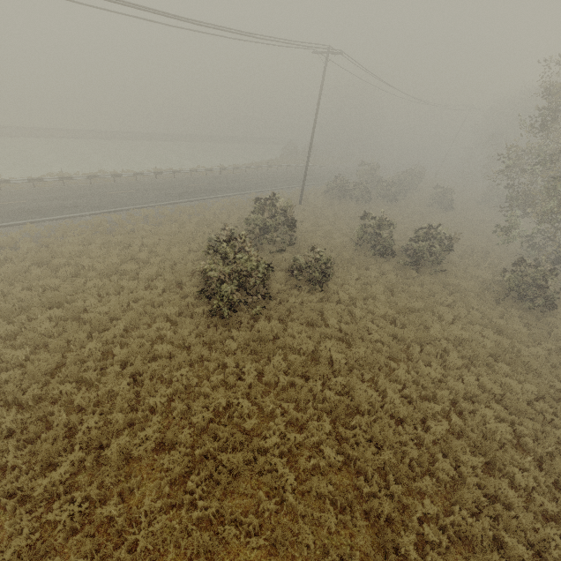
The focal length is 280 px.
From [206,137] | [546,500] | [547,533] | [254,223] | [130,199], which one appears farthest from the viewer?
[206,137]

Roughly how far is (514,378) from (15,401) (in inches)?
634

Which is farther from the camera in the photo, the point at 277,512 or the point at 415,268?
the point at 415,268

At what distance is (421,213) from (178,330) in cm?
2791

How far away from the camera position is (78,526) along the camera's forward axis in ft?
18.6

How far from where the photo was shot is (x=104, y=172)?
90.4 ft

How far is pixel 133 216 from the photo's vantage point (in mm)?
19563

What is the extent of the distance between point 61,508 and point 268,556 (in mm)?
4423

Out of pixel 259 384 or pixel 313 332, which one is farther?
pixel 313 332

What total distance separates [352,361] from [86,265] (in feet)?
43.9

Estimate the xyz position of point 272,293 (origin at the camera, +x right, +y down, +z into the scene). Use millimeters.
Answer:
(-412, 631, 13936)

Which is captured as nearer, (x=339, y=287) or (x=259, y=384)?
(x=259, y=384)

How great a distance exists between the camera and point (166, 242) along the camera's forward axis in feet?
54.1

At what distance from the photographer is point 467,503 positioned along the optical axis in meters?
7.02

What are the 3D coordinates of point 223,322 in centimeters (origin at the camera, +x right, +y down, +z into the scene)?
(-224, 165, 1113)

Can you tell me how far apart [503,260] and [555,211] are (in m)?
7.67

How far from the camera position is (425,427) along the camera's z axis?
8.79 metres

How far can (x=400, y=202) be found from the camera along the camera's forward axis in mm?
33010

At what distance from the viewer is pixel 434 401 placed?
9.56m

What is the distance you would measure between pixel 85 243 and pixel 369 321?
15.8m

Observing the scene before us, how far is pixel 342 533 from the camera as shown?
6.41 meters

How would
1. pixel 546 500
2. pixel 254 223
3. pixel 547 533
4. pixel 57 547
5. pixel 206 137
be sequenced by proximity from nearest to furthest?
1. pixel 57 547
2. pixel 547 533
3. pixel 546 500
4. pixel 254 223
5. pixel 206 137
